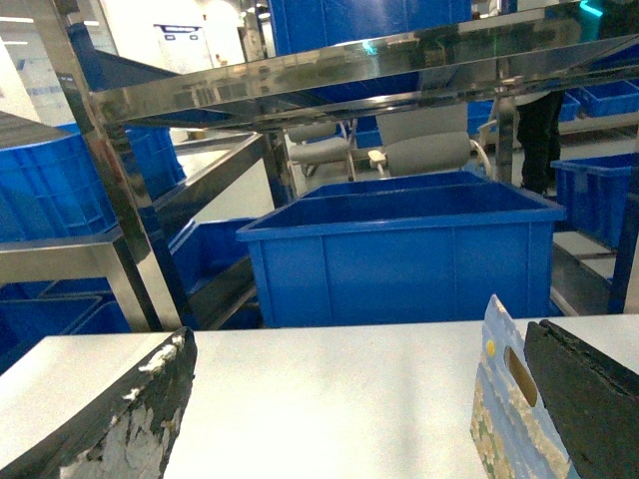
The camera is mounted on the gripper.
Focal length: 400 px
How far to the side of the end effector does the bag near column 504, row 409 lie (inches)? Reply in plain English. About 4.8 inches to the right.
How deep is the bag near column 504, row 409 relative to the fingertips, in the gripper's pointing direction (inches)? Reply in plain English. Looks like 4.6 inches.
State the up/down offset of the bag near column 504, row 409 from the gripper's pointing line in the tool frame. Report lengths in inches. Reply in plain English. 7.3 inches down in the wrist view.
